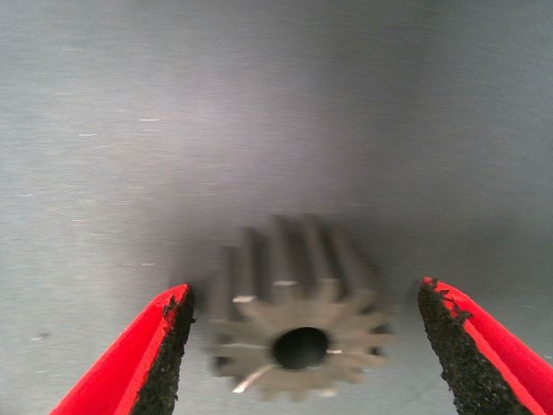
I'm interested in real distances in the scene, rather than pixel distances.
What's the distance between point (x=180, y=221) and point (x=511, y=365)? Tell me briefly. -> About 76 millimeters.
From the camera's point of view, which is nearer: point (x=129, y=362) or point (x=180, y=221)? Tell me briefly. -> It's point (x=129, y=362).
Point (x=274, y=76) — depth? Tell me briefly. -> 72 millimeters, roughly.
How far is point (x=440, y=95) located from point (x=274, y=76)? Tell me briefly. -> Close to 38 millimeters.
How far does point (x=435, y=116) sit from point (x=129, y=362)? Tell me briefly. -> It's about 83 millimeters.
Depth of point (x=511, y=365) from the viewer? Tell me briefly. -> Around 63 millimeters.
